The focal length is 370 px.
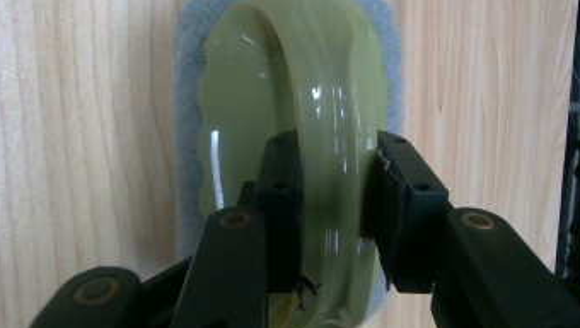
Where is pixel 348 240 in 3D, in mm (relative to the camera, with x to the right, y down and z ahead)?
(14, 18, 91)

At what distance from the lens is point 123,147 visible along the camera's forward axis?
138mm

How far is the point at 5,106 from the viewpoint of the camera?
118 millimetres

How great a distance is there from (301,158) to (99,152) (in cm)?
8.4

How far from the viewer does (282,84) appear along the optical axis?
0.098 m

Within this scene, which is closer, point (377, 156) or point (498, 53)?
point (377, 156)

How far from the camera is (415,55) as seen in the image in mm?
215

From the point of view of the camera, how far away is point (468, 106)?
24.9 centimetres

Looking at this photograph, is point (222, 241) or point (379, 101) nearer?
point (222, 241)

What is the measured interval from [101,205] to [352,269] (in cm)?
9.6

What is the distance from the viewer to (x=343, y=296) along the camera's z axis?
3.67 inches

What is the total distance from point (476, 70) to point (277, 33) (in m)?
0.209

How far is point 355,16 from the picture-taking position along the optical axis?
92 mm

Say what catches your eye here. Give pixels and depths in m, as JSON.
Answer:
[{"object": "translucent yellow-green arched handle", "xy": [313, 70], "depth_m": 0.088}]

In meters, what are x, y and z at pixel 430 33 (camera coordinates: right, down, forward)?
(0.086, -0.079, 0.219)

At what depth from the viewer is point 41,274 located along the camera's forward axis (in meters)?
0.131

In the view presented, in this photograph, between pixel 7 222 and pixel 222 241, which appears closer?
pixel 222 241

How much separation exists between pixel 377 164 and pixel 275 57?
0.039m
